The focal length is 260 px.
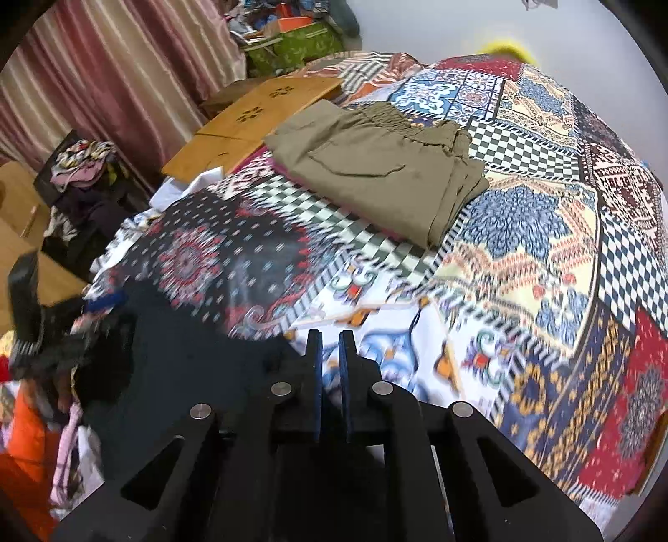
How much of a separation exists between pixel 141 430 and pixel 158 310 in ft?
0.413

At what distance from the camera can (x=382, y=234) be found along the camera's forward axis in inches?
10.70

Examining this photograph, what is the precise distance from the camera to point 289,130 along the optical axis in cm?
34.7

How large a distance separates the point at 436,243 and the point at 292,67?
4.735 feet

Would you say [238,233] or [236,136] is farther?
[236,136]

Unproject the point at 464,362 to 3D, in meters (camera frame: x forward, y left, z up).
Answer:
(0.167, -0.104, -0.065)

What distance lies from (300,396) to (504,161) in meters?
0.401

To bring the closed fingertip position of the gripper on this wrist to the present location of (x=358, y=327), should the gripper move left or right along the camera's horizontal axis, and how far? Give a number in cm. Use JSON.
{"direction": "right", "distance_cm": 2.5}

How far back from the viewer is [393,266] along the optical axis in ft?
0.796

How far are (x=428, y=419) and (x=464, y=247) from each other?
0.707 feet

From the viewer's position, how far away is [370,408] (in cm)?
6.8

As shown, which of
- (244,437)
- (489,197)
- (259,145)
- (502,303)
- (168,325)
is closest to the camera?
(244,437)

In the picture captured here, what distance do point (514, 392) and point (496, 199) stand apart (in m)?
0.216

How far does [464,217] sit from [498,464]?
0.265m

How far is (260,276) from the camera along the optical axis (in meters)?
0.248

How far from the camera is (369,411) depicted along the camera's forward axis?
0.066 m

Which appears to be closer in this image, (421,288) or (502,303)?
(502,303)

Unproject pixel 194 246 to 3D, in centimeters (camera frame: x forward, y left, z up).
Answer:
(26.9, 15.1, 3.5)

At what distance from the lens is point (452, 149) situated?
0.852ft

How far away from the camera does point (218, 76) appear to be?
1112mm

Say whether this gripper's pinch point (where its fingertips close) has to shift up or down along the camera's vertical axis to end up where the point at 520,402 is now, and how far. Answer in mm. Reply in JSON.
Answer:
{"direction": "down", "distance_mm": 60}

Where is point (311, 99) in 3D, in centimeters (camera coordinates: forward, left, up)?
(55.6, 3.8, 46.1)

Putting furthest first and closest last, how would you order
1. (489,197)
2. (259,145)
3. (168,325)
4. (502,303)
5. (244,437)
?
(259,145) > (489,197) > (168,325) > (502,303) > (244,437)

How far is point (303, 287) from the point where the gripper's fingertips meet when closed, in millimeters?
120

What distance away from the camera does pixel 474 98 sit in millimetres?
340

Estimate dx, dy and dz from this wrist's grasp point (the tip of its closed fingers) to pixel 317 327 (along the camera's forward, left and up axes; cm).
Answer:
(9.6, 0.8, -0.8)

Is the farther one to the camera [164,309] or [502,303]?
[164,309]
